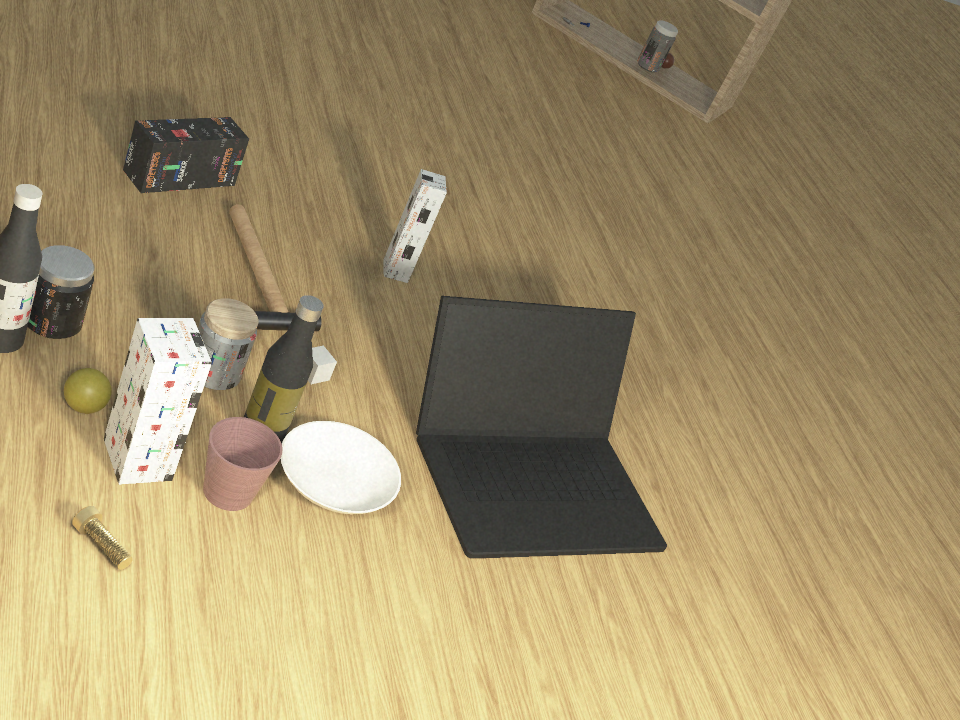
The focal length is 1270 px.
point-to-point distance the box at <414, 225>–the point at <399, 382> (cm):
28
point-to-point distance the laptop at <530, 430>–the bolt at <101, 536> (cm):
67
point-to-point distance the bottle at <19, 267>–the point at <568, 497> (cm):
79
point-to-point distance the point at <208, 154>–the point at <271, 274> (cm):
25
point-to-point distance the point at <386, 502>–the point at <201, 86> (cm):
104
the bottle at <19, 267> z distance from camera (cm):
153
